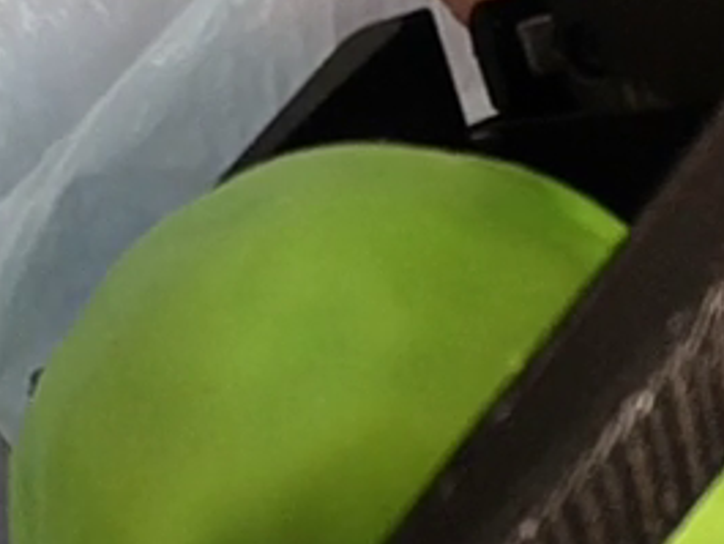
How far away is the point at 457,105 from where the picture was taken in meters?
0.129

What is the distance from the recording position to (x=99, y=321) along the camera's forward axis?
0.080 m

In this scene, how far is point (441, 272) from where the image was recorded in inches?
2.77

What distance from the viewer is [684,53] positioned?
0.323ft

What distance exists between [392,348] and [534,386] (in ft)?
0.056

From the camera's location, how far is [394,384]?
64 mm

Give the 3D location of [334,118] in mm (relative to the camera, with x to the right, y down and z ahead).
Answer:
(-4, -20, 118)

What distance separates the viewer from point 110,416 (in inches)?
2.78

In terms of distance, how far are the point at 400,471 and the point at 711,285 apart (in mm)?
24

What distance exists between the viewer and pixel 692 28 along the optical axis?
0.317ft

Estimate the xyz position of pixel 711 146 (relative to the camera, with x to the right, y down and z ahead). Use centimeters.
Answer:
(2.2, -0.8, 5.6)

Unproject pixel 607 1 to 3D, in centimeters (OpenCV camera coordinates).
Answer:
(3.0, -3.3, 10.6)

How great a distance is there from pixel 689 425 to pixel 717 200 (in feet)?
0.045

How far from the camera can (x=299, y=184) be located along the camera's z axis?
0.263 ft

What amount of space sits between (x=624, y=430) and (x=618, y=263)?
1.1 centimetres

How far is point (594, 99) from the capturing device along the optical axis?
0.114 metres
